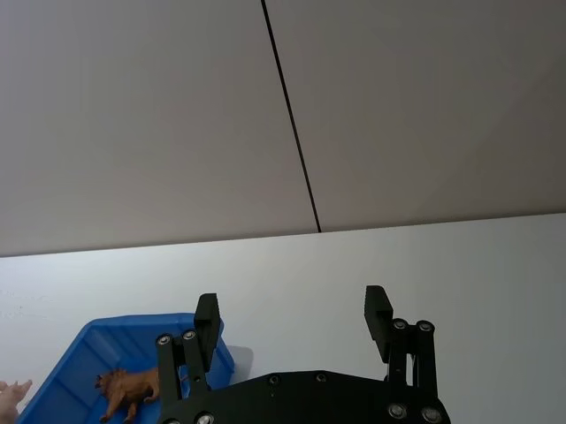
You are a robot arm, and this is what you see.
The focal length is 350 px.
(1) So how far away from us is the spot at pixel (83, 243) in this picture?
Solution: 70.5 cm
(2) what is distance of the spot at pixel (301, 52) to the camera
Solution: 41.5 cm
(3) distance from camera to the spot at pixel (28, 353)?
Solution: 50.5 cm
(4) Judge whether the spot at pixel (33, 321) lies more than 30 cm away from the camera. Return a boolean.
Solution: true
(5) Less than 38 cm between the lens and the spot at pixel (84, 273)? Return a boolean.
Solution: false
